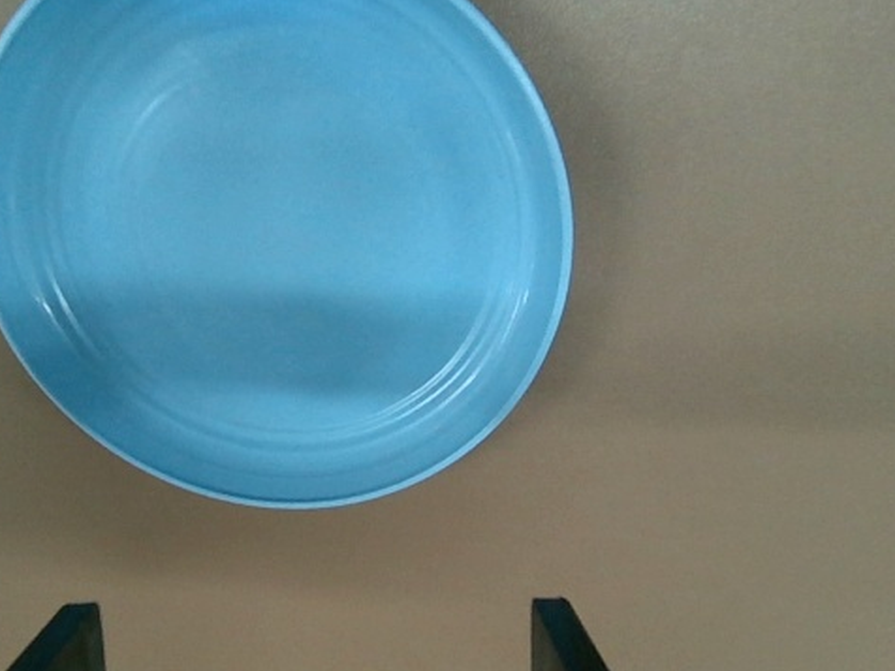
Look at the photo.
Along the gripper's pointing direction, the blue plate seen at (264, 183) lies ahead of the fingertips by 0.09 meters.
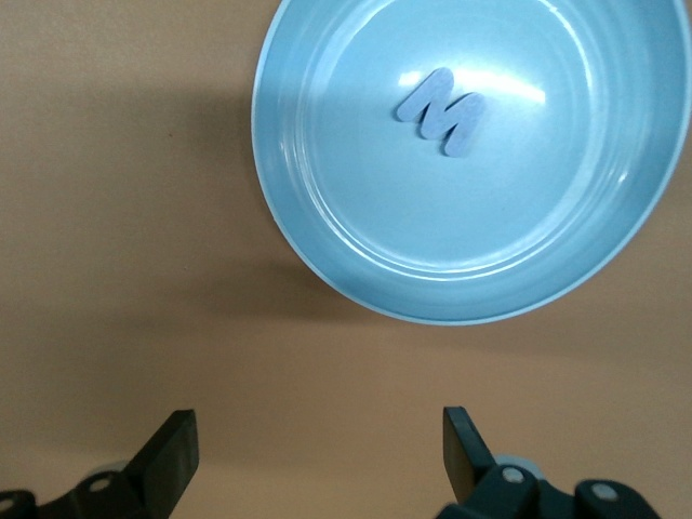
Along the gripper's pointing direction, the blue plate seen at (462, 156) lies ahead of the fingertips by 0.06 meters.
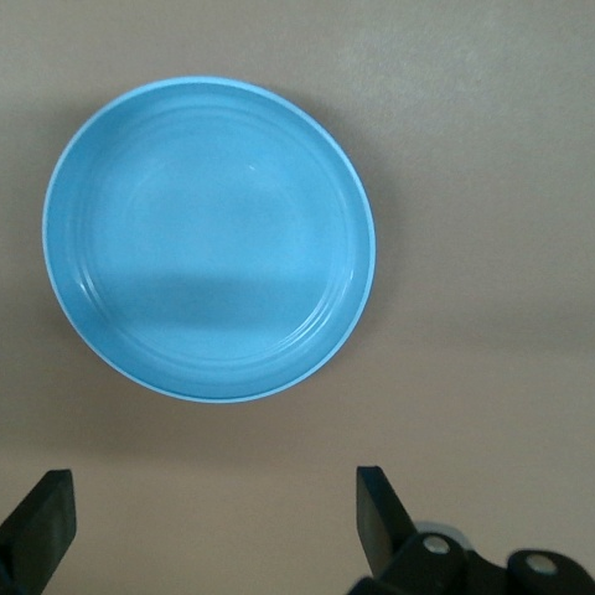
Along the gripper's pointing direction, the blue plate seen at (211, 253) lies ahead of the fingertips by 0.15 meters.
